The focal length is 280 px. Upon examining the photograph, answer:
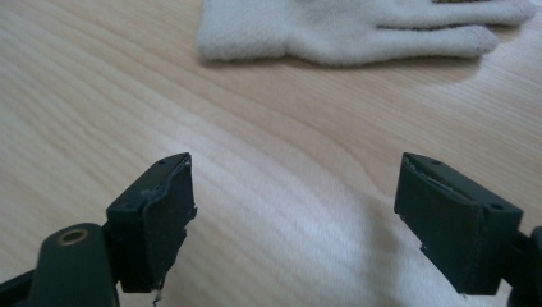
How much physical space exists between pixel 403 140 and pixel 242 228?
3.41 inches

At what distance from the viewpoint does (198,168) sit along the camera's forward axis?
5.23 inches

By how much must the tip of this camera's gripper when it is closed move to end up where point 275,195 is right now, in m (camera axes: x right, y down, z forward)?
(-0.007, 0.012, 0.012)

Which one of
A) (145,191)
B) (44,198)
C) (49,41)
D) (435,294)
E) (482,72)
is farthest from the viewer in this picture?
(49,41)

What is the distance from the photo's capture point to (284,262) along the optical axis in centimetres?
11.1

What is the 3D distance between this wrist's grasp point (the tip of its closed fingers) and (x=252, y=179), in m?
0.02

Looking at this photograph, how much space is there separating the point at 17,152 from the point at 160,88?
7.9 cm

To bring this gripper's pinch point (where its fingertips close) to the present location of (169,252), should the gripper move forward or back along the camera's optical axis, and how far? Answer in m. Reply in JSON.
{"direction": "back", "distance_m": 0.036}

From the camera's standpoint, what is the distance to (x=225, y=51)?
0.16 m

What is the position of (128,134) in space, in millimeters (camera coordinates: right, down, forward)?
(-74, -9, 144)

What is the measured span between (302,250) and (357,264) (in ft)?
0.07

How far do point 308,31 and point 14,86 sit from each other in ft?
0.59

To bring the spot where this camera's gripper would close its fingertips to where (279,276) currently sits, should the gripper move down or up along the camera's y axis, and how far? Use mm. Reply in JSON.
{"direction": "down", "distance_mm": 42}

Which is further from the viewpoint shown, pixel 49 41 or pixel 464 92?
pixel 49 41

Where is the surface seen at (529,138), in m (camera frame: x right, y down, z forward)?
(0.123, -0.007, 0.131)

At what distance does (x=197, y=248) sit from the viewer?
11.5 cm

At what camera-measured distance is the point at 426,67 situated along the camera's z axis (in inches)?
6.09

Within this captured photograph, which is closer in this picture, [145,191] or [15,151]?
[145,191]

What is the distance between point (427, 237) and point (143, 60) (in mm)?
173

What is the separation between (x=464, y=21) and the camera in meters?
0.16

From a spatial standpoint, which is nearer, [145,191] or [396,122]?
[145,191]

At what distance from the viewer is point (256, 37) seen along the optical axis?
0.15 meters

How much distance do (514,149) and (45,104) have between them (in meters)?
0.25

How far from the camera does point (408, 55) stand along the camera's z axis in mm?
155

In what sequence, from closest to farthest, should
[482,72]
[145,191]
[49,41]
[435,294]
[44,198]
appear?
[145,191], [435,294], [44,198], [482,72], [49,41]

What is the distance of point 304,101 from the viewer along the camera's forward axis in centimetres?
14.8

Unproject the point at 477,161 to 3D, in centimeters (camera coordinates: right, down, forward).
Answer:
(9.5, 0.4, 12.7)
